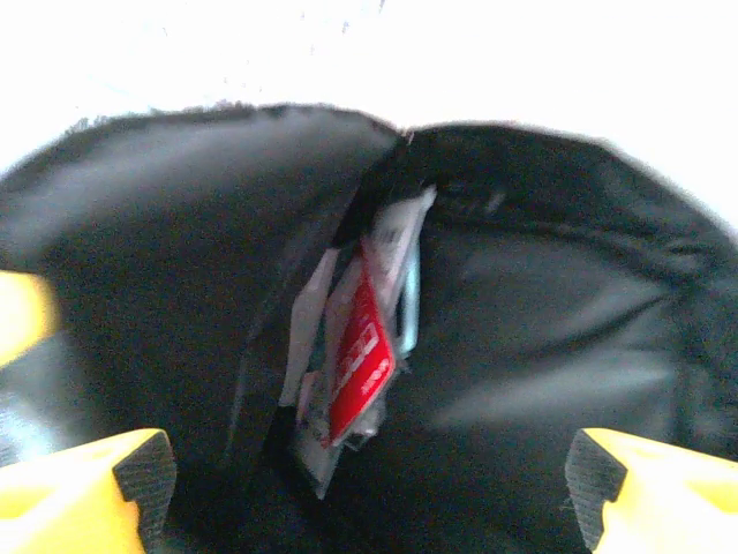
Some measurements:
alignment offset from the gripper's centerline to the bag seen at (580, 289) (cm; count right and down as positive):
[13.7, 5.9]
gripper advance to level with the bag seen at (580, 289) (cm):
19.1
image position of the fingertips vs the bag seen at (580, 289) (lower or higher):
lower
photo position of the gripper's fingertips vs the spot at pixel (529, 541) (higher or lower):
higher
